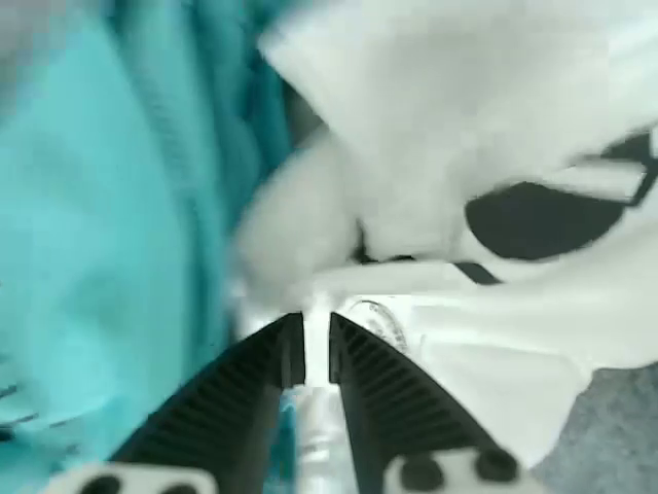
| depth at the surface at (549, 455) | 18 cm |
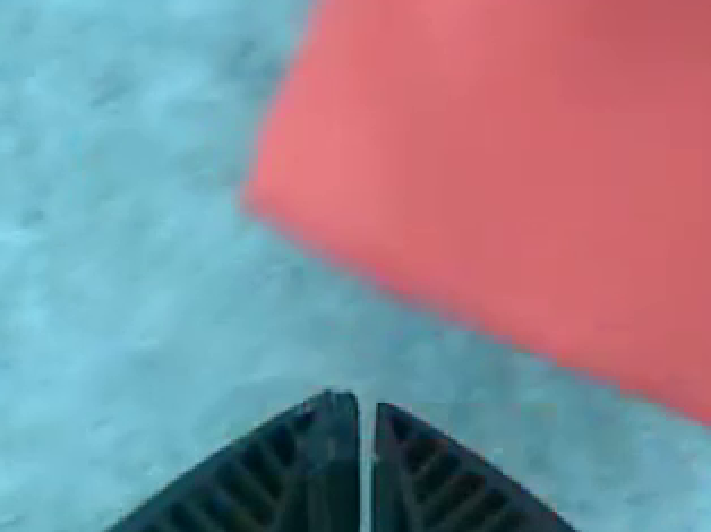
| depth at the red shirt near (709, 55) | 20 cm |
